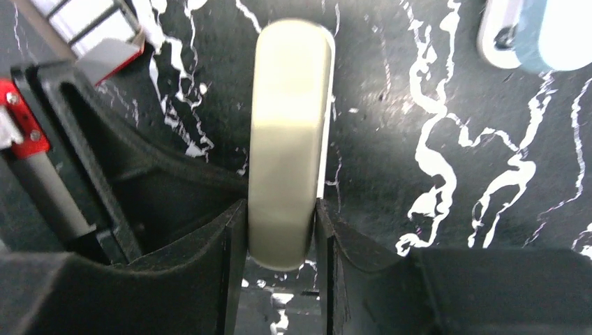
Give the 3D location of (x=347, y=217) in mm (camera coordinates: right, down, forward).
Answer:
(31, 29, 188)

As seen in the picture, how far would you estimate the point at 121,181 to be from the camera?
10.5cm

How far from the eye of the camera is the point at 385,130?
0.526 ft

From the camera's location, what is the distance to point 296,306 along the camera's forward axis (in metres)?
0.231

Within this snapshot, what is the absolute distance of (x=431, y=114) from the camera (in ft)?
0.506

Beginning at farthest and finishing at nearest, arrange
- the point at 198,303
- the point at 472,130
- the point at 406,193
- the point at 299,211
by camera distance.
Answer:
1. the point at 406,193
2. the point at 472,130
3. the point at 299,211
4. the point at 198,303

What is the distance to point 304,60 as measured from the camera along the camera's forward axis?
0.373 ft

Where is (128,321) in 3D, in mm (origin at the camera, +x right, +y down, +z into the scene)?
(-27, 24, 48)

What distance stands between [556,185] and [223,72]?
19.1 centimetres

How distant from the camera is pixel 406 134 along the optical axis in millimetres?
160

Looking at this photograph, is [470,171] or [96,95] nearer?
[96,95]

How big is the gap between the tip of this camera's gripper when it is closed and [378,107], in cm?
7.1

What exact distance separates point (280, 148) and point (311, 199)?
0.026 metres

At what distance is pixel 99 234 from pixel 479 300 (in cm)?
10.7

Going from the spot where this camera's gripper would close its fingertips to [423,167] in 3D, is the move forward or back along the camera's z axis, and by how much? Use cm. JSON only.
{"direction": "forward", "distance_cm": 1.9}

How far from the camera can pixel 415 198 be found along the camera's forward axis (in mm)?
178

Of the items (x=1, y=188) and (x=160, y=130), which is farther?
(x=160, y=130)

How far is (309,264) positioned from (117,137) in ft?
0.495

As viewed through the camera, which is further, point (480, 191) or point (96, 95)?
point (480, 191)

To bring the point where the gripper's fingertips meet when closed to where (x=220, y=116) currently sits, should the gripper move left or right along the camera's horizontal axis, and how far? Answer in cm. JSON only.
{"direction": "left", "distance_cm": 3.4}

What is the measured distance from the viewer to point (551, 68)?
10.3 centimetres

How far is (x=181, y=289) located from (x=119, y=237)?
0.179ft

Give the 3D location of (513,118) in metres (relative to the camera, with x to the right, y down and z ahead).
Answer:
(0.110, -0.026, 0.151)

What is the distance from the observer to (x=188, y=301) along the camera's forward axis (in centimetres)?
6.3

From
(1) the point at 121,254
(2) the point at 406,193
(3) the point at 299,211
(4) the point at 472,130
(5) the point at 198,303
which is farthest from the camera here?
(2) the point at 406,193

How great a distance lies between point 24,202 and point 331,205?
0.142 m

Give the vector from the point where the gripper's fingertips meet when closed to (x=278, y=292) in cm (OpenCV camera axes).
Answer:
(-0.5, 7.3, 7.6)
